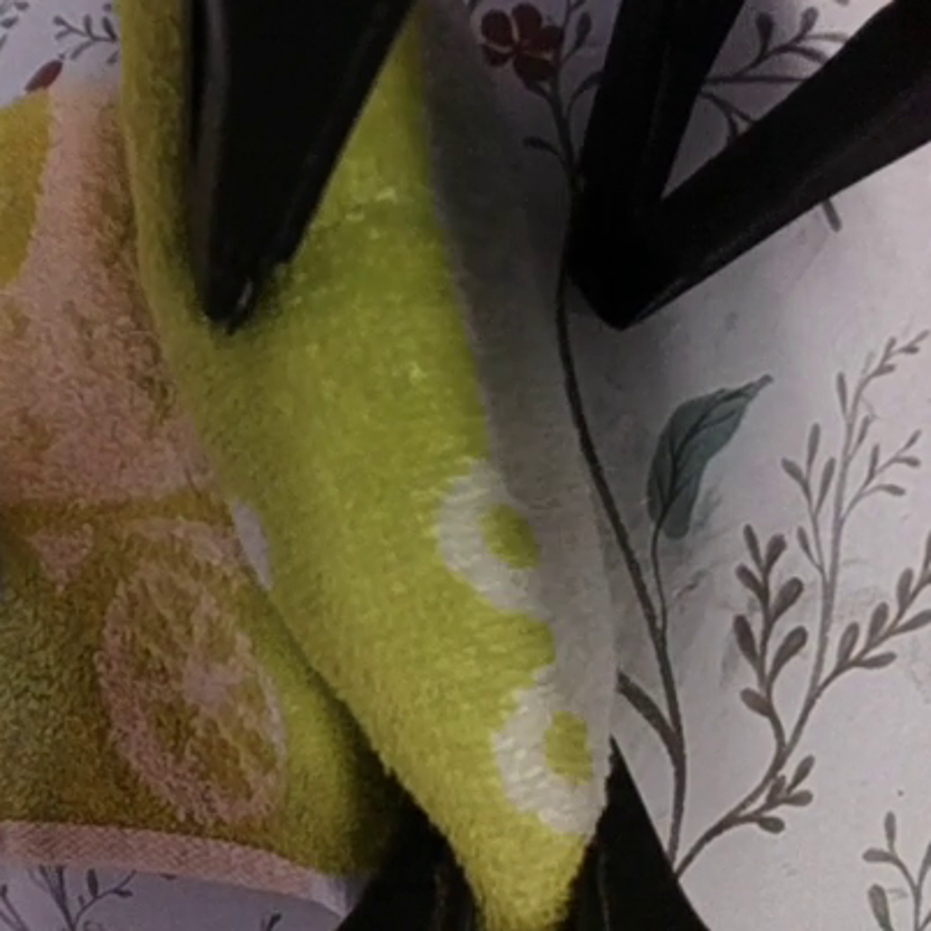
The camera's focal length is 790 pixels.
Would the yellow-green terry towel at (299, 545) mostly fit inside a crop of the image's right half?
No.
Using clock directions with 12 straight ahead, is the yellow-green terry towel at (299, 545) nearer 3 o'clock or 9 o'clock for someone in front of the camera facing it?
3 o'clock.
